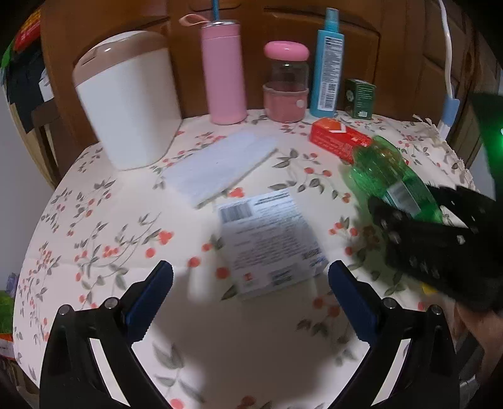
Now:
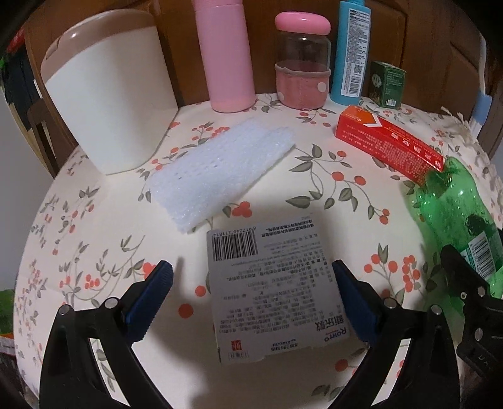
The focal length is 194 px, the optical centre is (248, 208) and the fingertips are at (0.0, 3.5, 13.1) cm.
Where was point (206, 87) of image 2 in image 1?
[206, 103]
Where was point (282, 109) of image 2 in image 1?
[268, 122]
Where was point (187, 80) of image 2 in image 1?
[190, 96]
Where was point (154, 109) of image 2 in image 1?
[165, 118]
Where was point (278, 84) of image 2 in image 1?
[265, 102]
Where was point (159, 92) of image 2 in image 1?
[169, 104]
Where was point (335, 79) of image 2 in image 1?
[313, 96]
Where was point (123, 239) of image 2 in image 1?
[140, 217]
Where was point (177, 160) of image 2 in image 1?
[185, 160]
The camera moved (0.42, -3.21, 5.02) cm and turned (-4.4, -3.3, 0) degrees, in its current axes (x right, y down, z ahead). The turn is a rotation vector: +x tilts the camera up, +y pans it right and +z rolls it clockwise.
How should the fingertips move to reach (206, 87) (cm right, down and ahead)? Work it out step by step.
In image 1: (206, 103)
Lens distortion: large, but it has little effect on this depth
Without the rotation = (206, 103) rotated by (4.4, 3.3, 0) degrees = (216, 84)
Shift in x = 216 - 206 = 10 px
Pixels from centre = 216 - 248 = -32 px
Depth = (focal length × move right - pixels from centre × move ahead) / shift = (194 × 0.42 - (-32) × 5.02) / 10 = (81.48 - (-160.64)) / 10 = 242.12 / 10 = 24.2 cm
Right of the camera ≈ -6.3 cm
Down from the camera ≈ -18.0 cm
From the fingertips = (right, down, depth) - fingertips = (-6.3, -18.0, 24.2) - (0.0, 3.5, 13.1) = (-6.3, -21.5, 11.1) cm
Between the fingers? no
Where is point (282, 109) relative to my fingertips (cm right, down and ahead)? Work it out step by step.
In image 1: (268, 122)
Lens distortion: too large to triangulate
Depth by eye ≈ 22.8 cm
Right of the camera ≈ 4.5 cm
Down from the camera ≈ -13.0 cm
From the fingertips = (right, down, depth) - fingertips = (4.5, -13.0, 22.8) - (0.0, 3.5, 13.1) = (4.5, -16.5, 9.7) cm
Between the fingers? no
